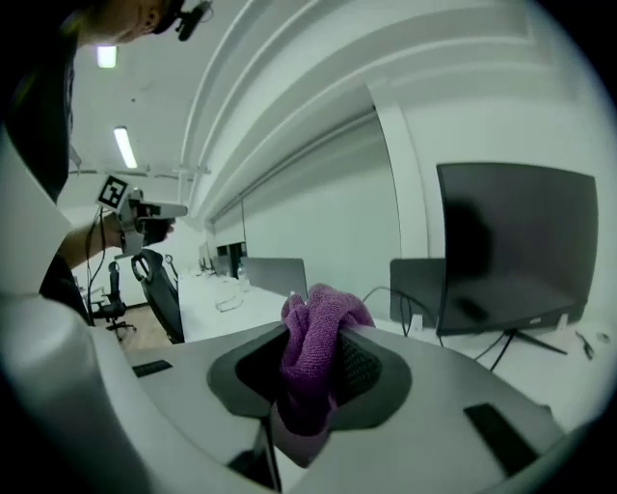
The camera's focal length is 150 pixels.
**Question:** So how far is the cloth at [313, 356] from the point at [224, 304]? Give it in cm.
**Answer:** 98

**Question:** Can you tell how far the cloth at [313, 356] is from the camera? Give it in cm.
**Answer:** 7

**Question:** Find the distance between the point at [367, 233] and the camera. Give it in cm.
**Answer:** 78

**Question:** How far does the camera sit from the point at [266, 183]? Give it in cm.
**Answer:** 137

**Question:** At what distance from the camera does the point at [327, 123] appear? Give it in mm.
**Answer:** 743

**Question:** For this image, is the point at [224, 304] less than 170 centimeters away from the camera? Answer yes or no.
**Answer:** Yes.

